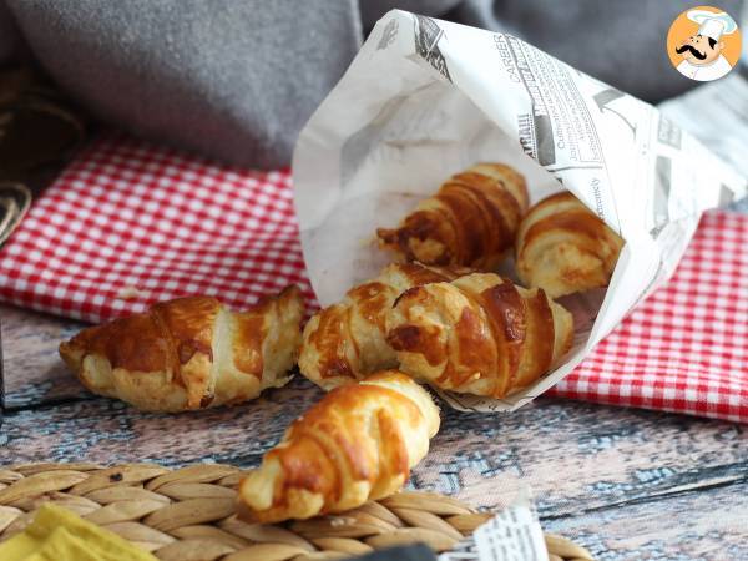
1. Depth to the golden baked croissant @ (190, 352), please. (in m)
Roughly 0.552 meters from the viewpoint.
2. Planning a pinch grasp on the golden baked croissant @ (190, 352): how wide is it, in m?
I'd estimate 0.037 meters.
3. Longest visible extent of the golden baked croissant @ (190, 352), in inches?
It comes to about 3.1 inches.
